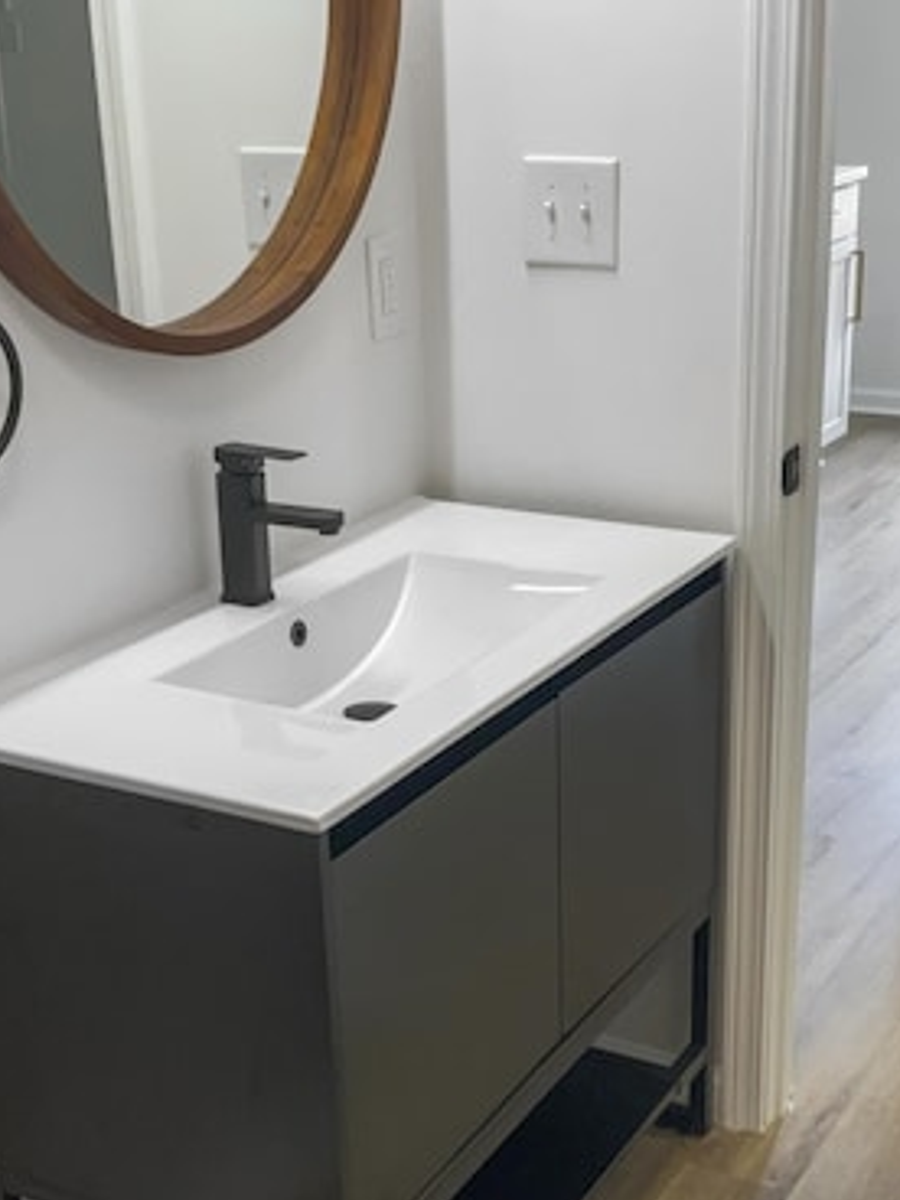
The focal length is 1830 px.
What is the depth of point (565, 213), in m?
2.148
